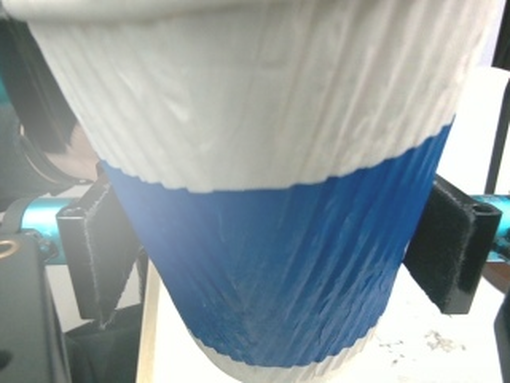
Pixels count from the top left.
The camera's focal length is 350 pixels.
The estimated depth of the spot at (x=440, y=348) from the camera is 20.5 centimetres.
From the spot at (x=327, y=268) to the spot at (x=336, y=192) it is 1.8 centimetres.
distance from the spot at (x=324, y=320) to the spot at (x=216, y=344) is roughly 2.9 centimetres
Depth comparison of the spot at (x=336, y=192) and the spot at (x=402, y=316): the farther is the spot at (x=402, y=316).
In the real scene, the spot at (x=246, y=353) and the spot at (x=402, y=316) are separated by 17.4 centimetres, point to point.
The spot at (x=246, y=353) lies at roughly 8.4 centimetres from the camera.
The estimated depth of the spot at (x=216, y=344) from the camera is 8.7 centimetres.
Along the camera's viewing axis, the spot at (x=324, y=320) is 7.8 centimetres out.
